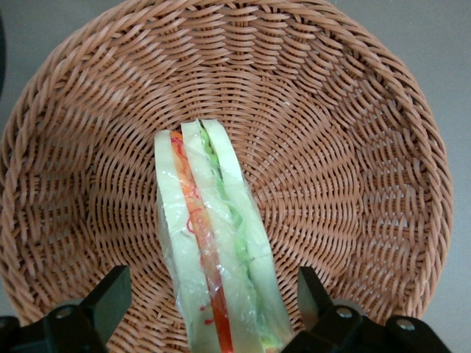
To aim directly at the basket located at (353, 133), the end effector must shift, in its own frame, up.
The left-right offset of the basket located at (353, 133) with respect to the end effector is 10.1 centimeters right.
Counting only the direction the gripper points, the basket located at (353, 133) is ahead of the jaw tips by 6.7 centimeters.
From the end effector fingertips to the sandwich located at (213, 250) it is 3.1 centimeters.
